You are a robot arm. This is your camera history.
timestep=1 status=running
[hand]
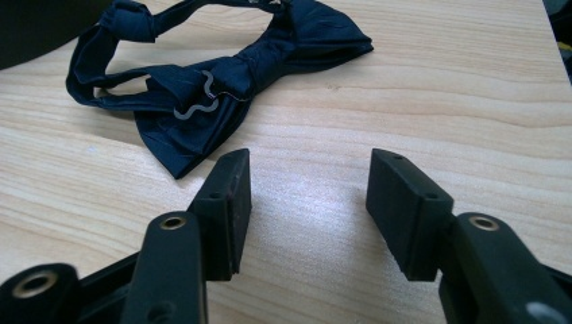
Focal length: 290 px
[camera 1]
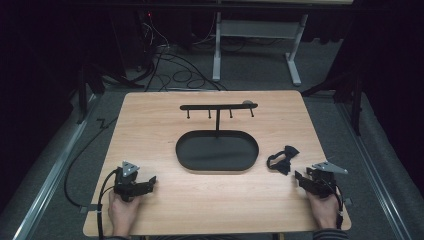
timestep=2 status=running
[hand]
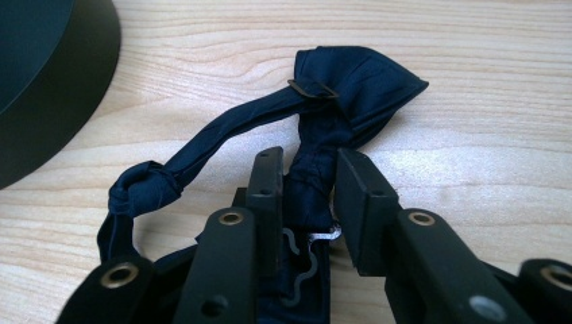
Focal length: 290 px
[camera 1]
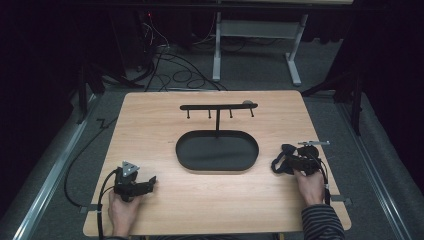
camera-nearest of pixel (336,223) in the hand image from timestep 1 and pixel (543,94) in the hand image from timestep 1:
Pixel (336,223) in the hand image from timestep 1
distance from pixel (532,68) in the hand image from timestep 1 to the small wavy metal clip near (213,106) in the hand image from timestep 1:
6.1 inches
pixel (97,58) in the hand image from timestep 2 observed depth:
5.4 inches
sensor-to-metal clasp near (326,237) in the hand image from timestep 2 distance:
3.5 inches
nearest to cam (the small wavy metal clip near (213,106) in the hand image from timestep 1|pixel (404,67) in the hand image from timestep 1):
The small wavy metal clip near (213,106) in the hand image from timestep 1
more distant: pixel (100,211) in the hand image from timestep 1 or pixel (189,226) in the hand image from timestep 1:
Pixel (100,211) in the hand image from timestep 1
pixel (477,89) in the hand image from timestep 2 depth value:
4.9 inches
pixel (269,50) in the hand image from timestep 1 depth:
5.1 inches
